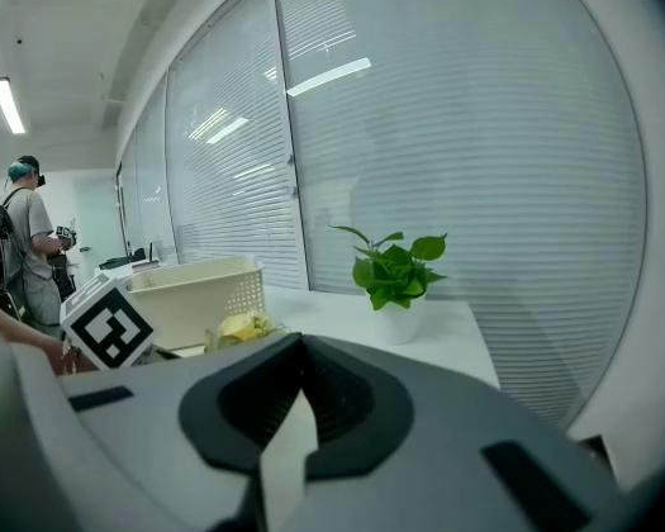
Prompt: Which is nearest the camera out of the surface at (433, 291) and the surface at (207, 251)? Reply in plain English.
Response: The nearer one is the surface at (433, 291).

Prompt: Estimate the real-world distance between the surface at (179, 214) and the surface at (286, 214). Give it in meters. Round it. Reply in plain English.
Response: Straight line: 0.92 m.

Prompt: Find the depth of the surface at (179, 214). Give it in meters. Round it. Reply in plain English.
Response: It's 0.97 m away.

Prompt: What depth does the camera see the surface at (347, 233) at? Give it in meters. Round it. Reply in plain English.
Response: 0.55 m from the camera.

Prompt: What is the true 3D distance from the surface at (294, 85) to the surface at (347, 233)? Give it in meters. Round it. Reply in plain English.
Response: 0.53 m

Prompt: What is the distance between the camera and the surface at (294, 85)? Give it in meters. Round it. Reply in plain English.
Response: Estimated at 0.46 m.

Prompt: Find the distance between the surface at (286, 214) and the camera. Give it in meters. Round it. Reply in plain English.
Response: Roughly 0.61 m from the viewpoint.

